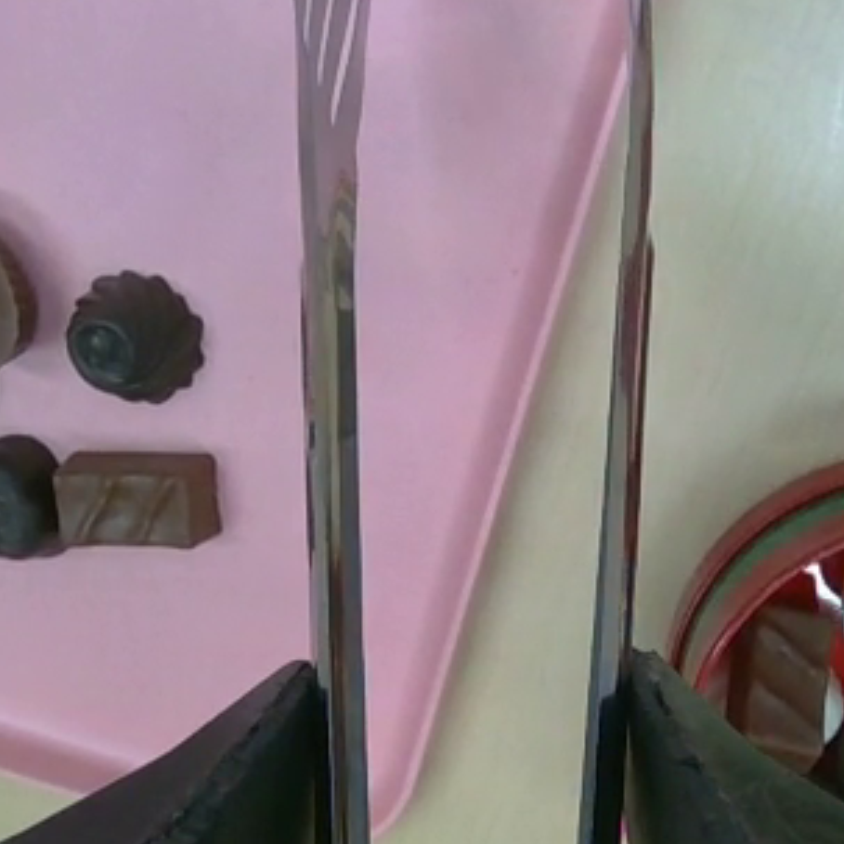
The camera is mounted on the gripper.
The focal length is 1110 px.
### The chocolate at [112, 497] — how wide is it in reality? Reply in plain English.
Something like 20 mm.

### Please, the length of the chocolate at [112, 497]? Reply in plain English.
Maybe 36 mm.

